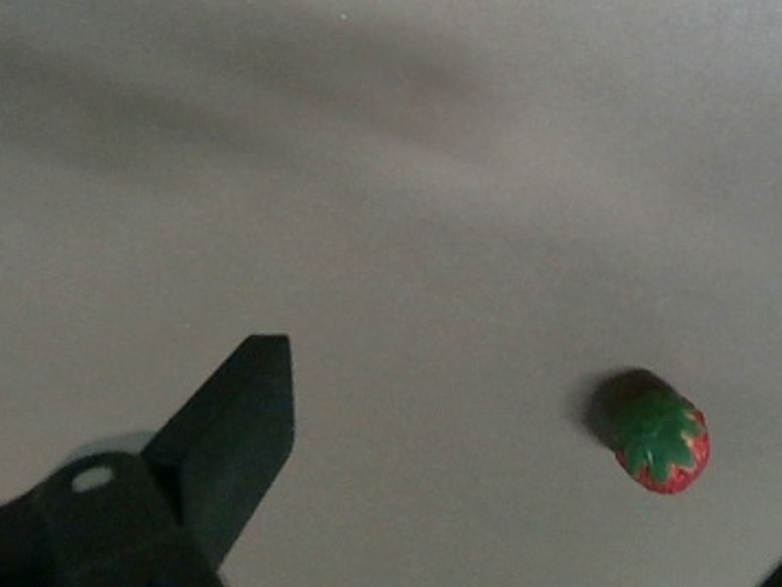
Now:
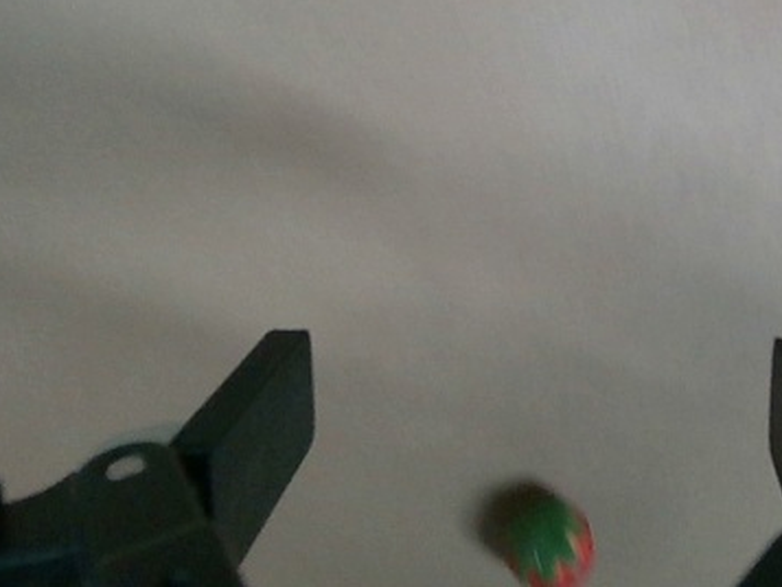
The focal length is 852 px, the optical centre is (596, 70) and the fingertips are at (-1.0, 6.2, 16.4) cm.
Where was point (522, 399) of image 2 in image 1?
[636, 291]
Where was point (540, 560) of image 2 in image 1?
[652, 458]
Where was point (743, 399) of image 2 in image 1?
out of view
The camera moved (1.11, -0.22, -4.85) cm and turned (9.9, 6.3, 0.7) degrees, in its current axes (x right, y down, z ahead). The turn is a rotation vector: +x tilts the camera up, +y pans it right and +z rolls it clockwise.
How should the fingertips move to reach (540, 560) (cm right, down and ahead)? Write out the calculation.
In image 1: (652, 458)
Lens distortion: small
With the camera's turn undone = (652, 458) rotated by (-9.9, -6.3, -0.7) degrees = (565, 652)
Parallax in y = 652 − 560 = 92 px
Pixels from centre = 652 − 70 = 582 px
Depth = (focal length × move down − pixels from centre × move ahead) ÷ parallax = (852 × (-0.22) − 582 × (-4.85)) ÷ 92 = (-187.44 − (-2822.7)) ÷ 92 = 2635.26 ÷ 92 = 28.6 cm
Right of the camera ≈ -1.9 cm
Down from the camera ≈ 16.6 cm
From the fingertips = (right, down, depth) − fingertips = (-1.9, 16.6, 28.6) − (-1.0, 6.2, 16.4) = (-0.9, 10.4, 12.2) cm
Between the fingers? no
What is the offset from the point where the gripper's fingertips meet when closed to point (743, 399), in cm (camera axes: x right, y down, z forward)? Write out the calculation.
In image 1: out of view, so can't triangulate
Depth ≈ 33.7 cm
Right of the camera = (x − centre x) × depth ÷ focal length = (743 − 596) × 33.7 ÷ 852 = 5.8 cm
Down from the camera = (y − centre y) × depth ÷ focal length = (399 − 70) × 33.7 ÷ 852 = 13.0 cm
From the fingertips = (right, down, depth) − fingertips = (5.8, 13.0, 33.7) − (-1.0, 6.2, 16.4) = (6.8, 6.8, 17.3) cm
Between the fingers? no
